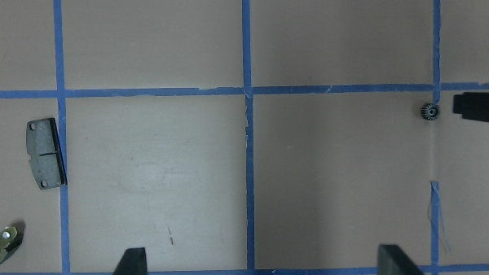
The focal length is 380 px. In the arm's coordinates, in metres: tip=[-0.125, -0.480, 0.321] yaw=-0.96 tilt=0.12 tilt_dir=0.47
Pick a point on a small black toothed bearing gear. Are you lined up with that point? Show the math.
Small black toothed bearing gear: at (429, 111)
Where the gripper would land: (238, 164)
Offset right in the image ≈ 0.244 m
Offset up in the image ≈ 0.063 m
Image right, in the arm's axes = (cos(yaw), sin(yaw)) = (cos(-0.96), sin(-0.96)) = (0.574, -0.819)
Image up, in the arm's axes = (-sin(yaw), cos(yaw)) = (0.819, 0.574)
Move = offset right × image right + offset up × image up = 0.244 × (0.574, -0.819) + 0.063 × (0.819, 0.574) = (0.192, -0.164) m
New position = tip + move = (-0.125, -0.480) + (0.192, -0.164) = (0.067, -0.644) m
Length of the move = √(0.192² + (-0.164)²) = 0.253 m
Lined up (within 0.02 m)? 0.253 ≥ 0.02, so no
